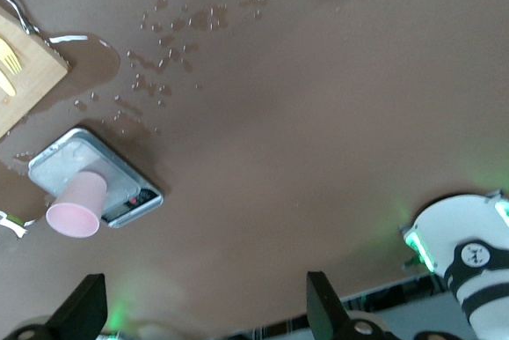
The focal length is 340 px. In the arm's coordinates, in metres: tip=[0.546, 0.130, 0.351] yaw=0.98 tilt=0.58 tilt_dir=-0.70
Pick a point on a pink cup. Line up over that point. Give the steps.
Pink cup: pixel (74, 215)
Where the gripper would land: (236, 23)
Offset right in the image ~ -0.234 m
Offset up in the image ~ -0.238 m
Image right, in the arm's axes = (cos(yaw), sin(yaw)) = (cos(0.98), sin(0.98)) = (0.557, 0.830)
Image up, in the arm's axes = (-sin(yaw), cos(yaw)) = (-0.830, 0.557)
Move = offset right * image right + offset up * image up = -0.234 * (0.557, 0.830) + (-0.238) * (-0.830, 0.557) = (0.067, -0.327) m
Goal = tip + move = (0.546, 0.130) + (0.067, -0.327) = (0.613, -0.197) m
Length of the move = sqrt(0.067**2 + (-0.327)**2) = 0.334 m
Lined up already (within 0.02 m)? 0.334 >= 0.02, so no
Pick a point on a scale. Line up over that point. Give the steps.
Scale: pixel (78, 151)
Where the gripper would land: (236, 23)
Offset right in the image ~ -0.247 m
Offset up in the image ~ -0.187 m
Image right, in the arm's axes = (cos(yaw), sin(yaw)) = (cos(0.98), sin(0.98)) = (0.557, 0.830)
Image up, in the arm's axes = (-sin(yaw), cos(yaw)) = (-0.830, 0.557)
Move = offset right * image right + offset up * image up = -0.247 * (0.557, 0.830) + (-0.187) * (-0.830, 0.557) = (0.018, -0.309) m
Goal = tip + move = (0.546, 0.130) + (0.018, -0.309) = (0.564, -0.179) m
Length of the move = sqrt(0.018**2 + (-0.309)**2) = 0.310 m
Lined up already (within 0.02 m)? 0.310 >= 0.02, so no
